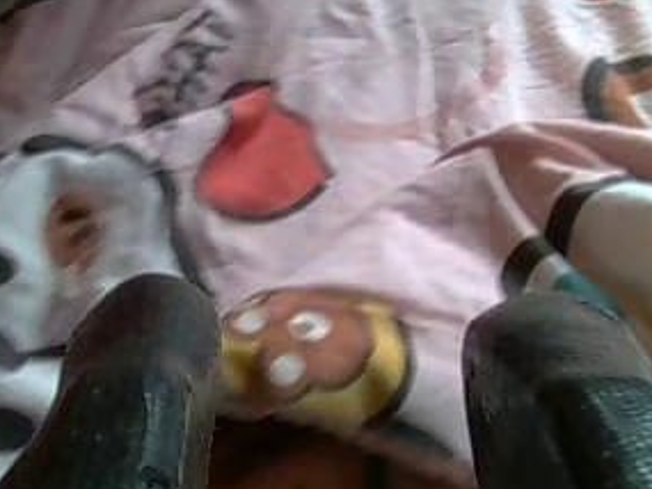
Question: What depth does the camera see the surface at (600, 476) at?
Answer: 64 mm

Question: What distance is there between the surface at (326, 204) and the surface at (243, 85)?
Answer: 67 mm

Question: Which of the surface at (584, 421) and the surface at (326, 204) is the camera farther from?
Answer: the surface at (326, 204)

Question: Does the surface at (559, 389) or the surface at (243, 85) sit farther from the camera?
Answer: the surface at (243, 85)

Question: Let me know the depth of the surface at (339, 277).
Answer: 336 mm

